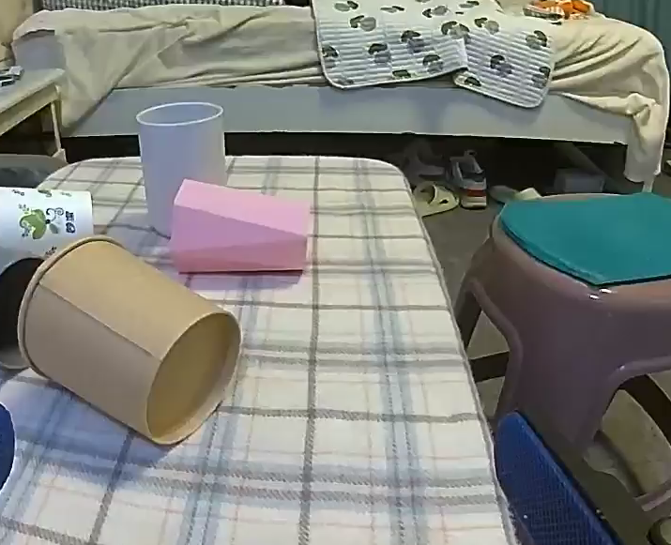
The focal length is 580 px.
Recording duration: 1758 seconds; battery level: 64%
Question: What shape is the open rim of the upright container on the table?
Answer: Round

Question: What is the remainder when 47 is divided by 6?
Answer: 5

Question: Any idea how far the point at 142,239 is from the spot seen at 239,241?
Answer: 11.9 cm

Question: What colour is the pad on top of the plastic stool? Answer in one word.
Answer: Teal

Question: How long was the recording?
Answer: 1758 seconds

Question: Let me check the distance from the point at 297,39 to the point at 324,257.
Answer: 117.7 cm

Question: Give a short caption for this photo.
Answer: Containers on a plaid-covered table in a bedroom

